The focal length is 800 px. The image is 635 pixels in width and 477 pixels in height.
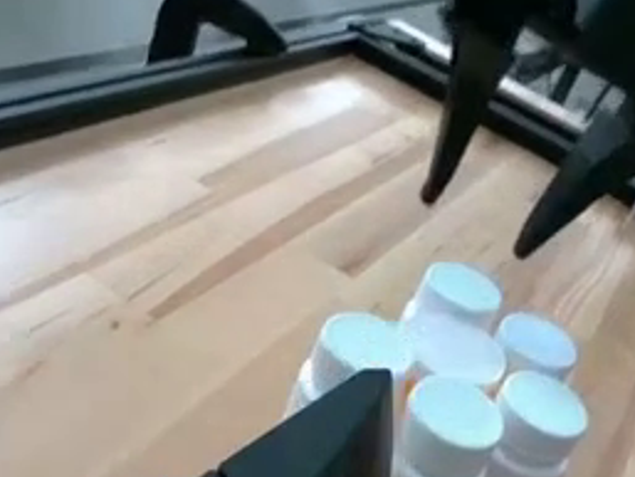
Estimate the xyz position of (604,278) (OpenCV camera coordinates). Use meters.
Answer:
(0.207, 0.028, 0.556)

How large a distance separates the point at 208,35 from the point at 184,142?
6.97 inches

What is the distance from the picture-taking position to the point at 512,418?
0.28 meters

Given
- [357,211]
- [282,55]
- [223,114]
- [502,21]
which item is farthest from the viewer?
[282,55]

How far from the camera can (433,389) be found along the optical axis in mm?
280

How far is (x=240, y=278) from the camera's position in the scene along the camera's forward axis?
1.409ft

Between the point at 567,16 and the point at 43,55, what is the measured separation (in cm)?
252.7

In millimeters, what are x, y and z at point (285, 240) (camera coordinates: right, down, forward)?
(-17, 2, 473)

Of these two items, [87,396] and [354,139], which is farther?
[354,139]

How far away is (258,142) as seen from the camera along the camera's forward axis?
0.57m

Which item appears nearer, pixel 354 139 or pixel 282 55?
pixel 354 139

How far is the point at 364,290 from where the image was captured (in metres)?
0.45

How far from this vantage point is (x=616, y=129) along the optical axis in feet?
0.99

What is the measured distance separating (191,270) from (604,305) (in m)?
0.27

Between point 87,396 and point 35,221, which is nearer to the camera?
point 87,396

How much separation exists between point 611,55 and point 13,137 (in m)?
0.34

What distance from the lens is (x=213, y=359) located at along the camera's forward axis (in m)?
0.37

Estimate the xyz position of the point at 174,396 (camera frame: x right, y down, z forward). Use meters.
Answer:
(-0.057, 0.065, 0.346)

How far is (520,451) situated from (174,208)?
25.6 cm

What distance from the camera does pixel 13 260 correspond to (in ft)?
1.29

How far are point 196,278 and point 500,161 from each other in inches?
13.73

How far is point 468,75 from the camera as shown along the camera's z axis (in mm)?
295

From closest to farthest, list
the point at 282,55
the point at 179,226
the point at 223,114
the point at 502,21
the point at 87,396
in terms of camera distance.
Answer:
the point at 502,21
the point at 87,396
the point at 179,226
the point at 223,114
the point at 282,55
